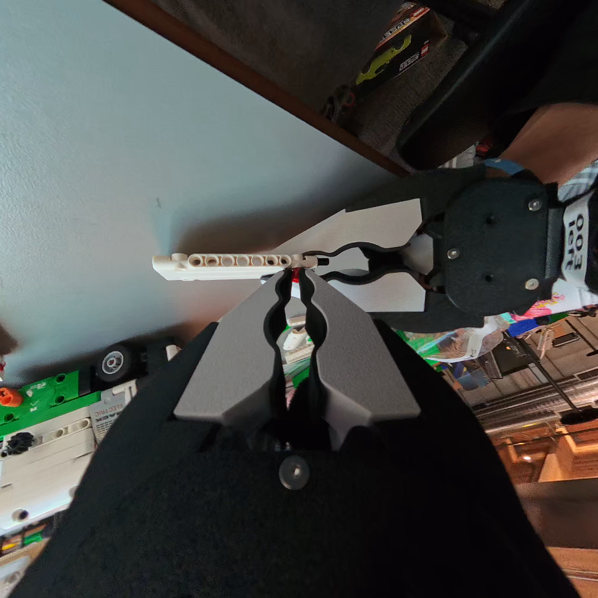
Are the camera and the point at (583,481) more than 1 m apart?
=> Yes.
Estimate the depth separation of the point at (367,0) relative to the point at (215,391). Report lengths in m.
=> The extra depth of the point at (367,0) over the point at (215,391) is 0.129 m.
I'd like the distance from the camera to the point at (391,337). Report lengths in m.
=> From the lens, the point at (391,337) is about 0.087 m away.
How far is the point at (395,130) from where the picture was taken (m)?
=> The depth at the point at (395,130) is 1.026 m.
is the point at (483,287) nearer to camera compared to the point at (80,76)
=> No.
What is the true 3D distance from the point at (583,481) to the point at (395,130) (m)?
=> The straight-line distance between the point at (583,481) and the point at (395,130) is 4.011 m.
